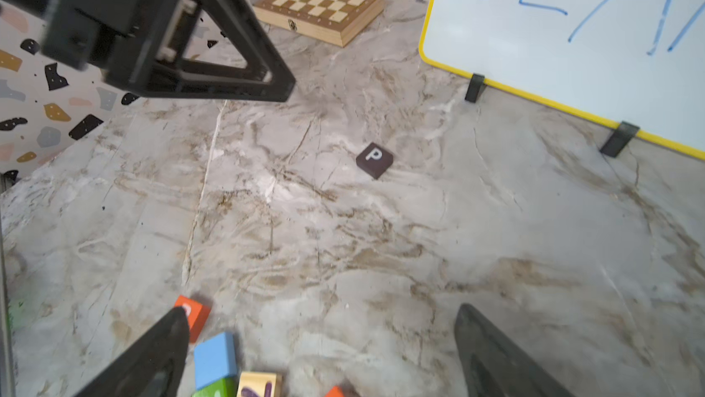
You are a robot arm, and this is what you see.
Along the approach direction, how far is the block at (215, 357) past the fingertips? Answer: 3.0 in
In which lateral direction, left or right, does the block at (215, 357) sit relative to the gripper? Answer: left
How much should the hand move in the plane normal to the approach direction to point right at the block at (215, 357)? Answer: 3.5 in left, then 5.9 in down
